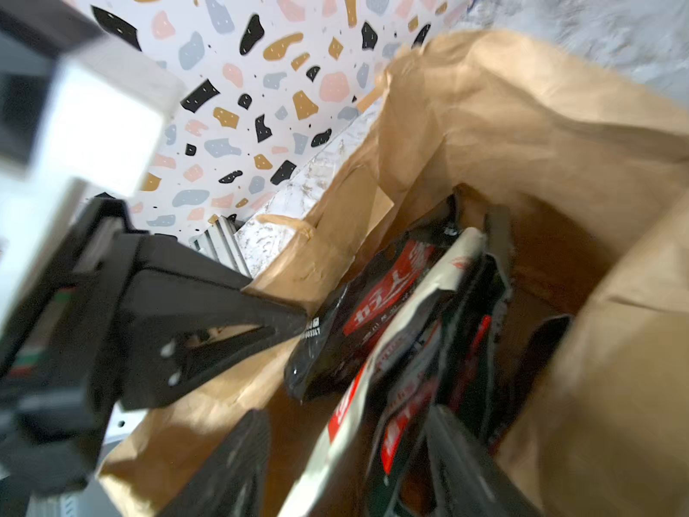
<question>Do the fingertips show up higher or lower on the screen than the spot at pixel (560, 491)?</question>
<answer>The fingertips are higher in the photo.</answer>
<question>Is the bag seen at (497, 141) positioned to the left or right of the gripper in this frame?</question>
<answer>Right, no doubt.</answer>
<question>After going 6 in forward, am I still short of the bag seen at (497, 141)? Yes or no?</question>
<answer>no</answer>
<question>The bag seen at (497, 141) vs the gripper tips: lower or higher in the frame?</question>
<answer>In the frame, the bag seen at (497, 141) appears higher than the gripper tips.</answer>
